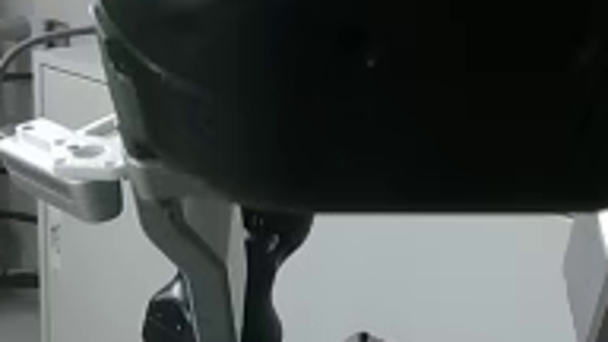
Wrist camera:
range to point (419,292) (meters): 1.5
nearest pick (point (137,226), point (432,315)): point (432,315)
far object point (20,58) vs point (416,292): point (20,58)
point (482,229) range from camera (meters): 1.4
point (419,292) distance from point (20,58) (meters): 1.1
